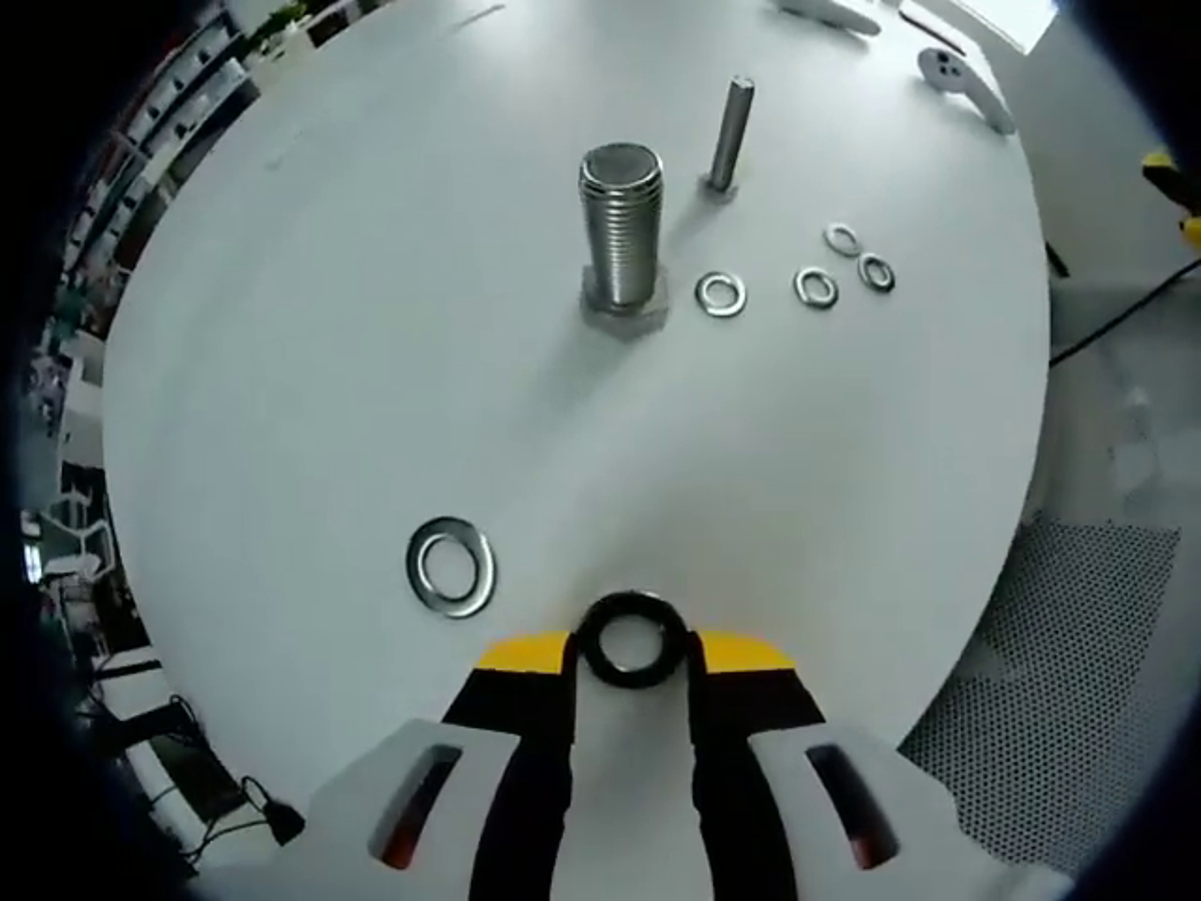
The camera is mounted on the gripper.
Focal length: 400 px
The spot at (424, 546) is 0.0cm above the table.
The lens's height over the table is 13.1cm.
